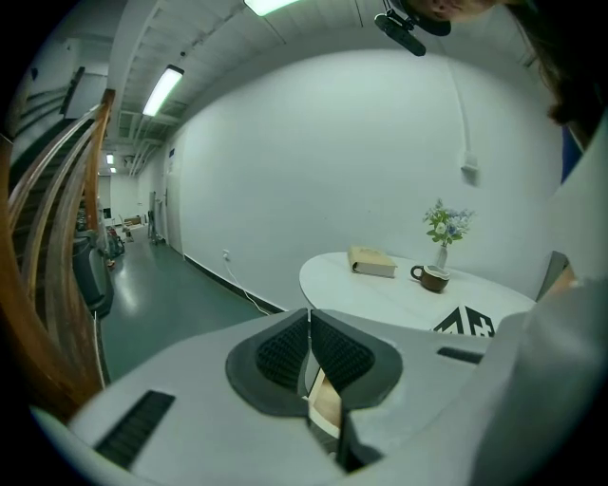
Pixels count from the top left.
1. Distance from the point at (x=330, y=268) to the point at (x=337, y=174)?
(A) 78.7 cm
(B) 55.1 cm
(B) 55.1 cm
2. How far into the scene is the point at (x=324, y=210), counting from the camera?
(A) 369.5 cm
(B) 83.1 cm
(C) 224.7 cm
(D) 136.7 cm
(B) 83.1 cm
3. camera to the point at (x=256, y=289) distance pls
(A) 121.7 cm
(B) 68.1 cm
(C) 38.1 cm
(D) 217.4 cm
(A) 121.7 cm
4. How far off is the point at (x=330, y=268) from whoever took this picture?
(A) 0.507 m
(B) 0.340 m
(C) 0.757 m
(A) 0.507 m
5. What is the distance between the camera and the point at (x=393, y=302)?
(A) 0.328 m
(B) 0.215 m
(A) 0.328 m
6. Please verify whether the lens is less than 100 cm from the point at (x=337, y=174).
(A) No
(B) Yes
(B) Yes
